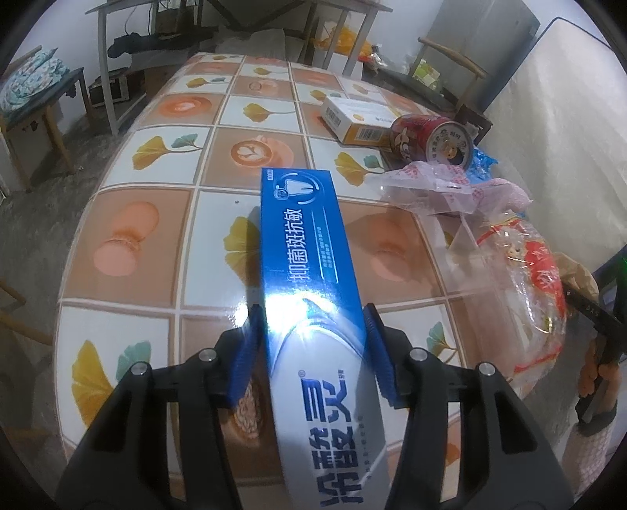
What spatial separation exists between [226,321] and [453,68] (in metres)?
2.14

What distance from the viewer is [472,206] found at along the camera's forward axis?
0.14 meters

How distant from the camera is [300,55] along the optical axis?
43.76 inches

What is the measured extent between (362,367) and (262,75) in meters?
0.45

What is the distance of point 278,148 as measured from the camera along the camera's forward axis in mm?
224

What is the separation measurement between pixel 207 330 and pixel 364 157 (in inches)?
9.21

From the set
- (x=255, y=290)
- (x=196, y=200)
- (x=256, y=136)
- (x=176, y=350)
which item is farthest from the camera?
(x=256, y=136)

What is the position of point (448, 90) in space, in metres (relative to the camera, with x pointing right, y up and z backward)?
(0.875, 1.052, -1.144)

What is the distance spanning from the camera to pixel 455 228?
0.789ft

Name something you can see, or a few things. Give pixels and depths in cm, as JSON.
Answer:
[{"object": "tiled table", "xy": [157, 220], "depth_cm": 14.6}, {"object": "red can", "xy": [431, 141], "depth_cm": 18.8}]

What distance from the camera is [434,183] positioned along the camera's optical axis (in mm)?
155

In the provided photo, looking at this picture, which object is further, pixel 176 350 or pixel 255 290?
pixel 255 290

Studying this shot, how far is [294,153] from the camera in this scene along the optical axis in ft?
0.74

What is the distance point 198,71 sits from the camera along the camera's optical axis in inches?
11.95

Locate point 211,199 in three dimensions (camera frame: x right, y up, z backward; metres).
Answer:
(-0.078, 0.038, -0.168)

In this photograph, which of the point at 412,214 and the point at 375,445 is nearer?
the point at 375,445

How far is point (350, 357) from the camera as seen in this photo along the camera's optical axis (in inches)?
3.72
